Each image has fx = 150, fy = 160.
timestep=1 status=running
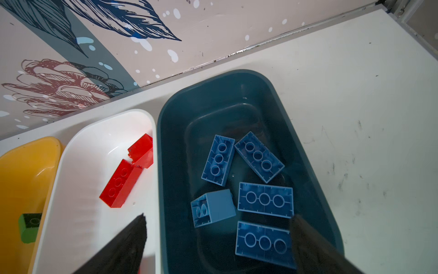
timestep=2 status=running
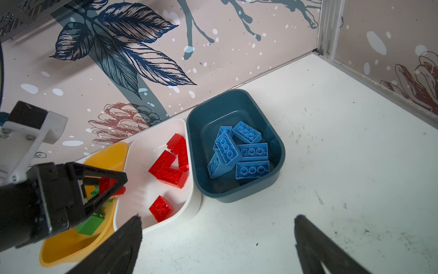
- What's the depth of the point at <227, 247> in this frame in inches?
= 9.9
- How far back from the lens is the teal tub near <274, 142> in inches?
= 10.9
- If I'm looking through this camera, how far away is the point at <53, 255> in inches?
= 11.7
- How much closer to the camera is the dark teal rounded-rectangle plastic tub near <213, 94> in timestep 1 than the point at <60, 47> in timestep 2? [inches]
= 5.8
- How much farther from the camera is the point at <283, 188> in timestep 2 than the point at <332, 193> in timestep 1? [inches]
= 3.2
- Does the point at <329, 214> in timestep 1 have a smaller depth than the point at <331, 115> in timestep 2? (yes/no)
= yes
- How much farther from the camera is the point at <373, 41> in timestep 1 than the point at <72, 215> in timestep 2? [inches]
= 4.0
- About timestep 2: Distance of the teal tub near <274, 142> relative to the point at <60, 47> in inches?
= 22.2
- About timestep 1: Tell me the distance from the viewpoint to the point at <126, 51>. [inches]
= 12.4
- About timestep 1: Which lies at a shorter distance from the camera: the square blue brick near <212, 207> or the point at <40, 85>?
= square blue brick near <212, 207>
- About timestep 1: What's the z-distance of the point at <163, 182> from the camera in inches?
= 7.2
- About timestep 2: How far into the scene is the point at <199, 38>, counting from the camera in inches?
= 17.3
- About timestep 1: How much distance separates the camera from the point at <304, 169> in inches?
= 6.1
